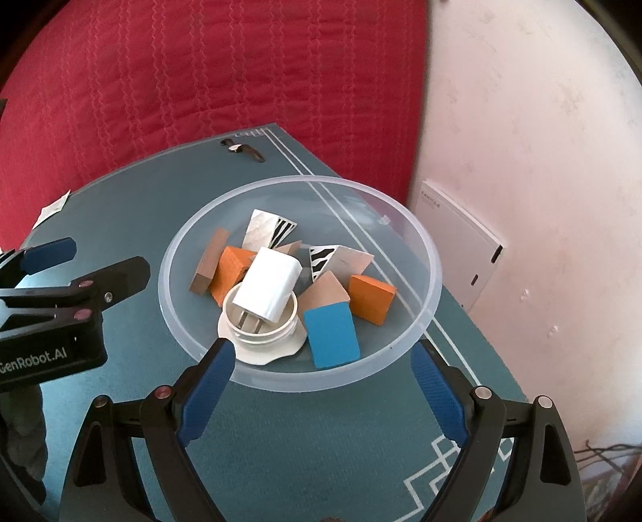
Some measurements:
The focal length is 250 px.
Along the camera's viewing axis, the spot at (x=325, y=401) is 14.4 cm out.
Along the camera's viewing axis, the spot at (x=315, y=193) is 27.0 cm out.
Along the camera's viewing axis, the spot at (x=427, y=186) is 80.6 cm out.
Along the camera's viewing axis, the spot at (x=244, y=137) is 49.4 cm out.
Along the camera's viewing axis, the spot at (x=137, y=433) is 5.2 cm out.
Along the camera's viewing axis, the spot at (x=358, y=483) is 10.6 cm out.
